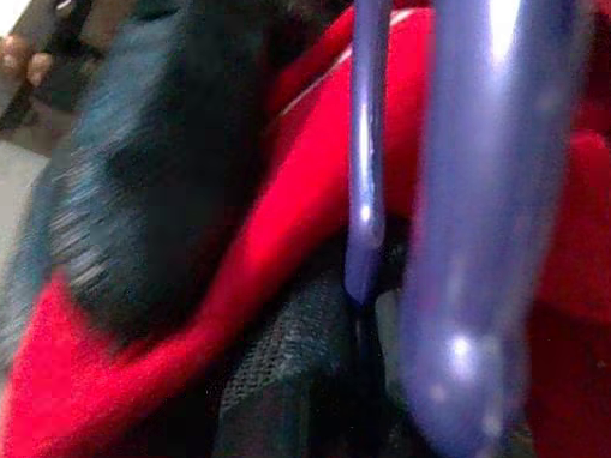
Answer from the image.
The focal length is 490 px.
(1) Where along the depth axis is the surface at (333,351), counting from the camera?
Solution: 61 millimetres
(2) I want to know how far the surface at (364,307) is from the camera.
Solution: 66 millimetres
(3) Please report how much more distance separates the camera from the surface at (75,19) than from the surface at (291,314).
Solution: 41 millimetres
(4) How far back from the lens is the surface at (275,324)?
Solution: 62 millimetres
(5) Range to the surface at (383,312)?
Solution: 64 millimetres
